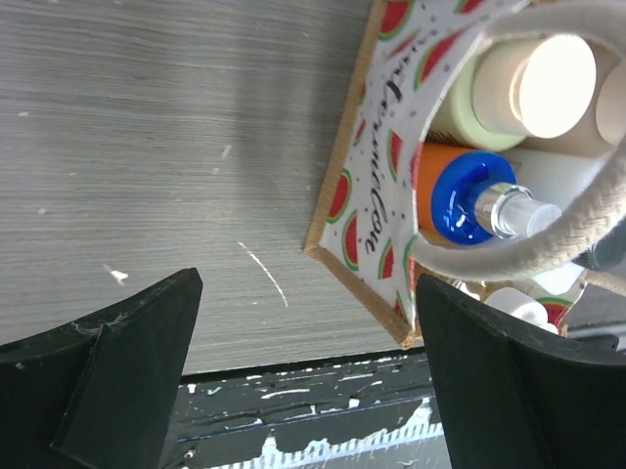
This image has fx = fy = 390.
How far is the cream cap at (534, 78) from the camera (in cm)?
17.7
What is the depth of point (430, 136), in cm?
24.8
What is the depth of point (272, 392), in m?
0.38
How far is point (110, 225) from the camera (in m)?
0.28
